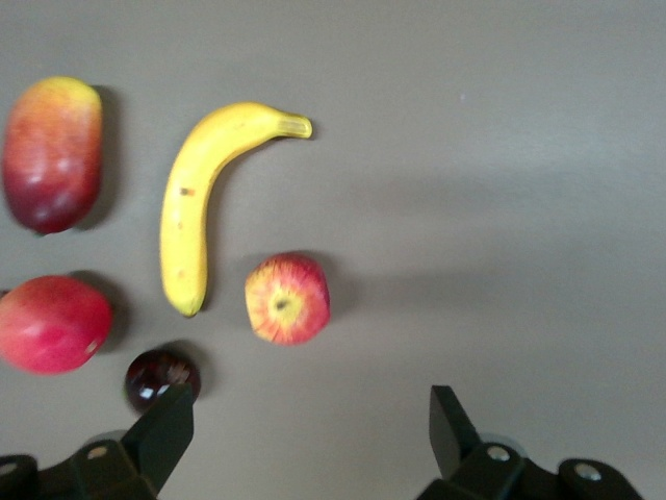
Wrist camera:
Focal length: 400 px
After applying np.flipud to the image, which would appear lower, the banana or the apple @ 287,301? the banana
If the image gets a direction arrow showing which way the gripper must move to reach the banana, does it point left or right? left
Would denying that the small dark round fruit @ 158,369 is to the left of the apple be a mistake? yes
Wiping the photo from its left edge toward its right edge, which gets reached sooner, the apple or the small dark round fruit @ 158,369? the small dark round fruit
